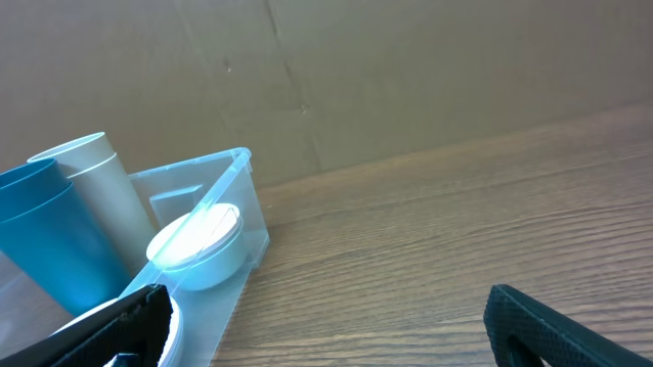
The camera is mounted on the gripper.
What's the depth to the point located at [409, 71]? 0.545 metres
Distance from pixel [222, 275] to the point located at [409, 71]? 0.422 metres
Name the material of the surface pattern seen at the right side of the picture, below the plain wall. Wood grain
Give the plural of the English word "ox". Oxen
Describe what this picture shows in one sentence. A clear plastic bin holding round white-topped containers stands on a wood-grain surface beside blue and cream cylindrical items, with a plain brownish wall behind and dark gripper fingers at the bottom corners.
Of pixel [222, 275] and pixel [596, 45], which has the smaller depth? pixel [222, 275]
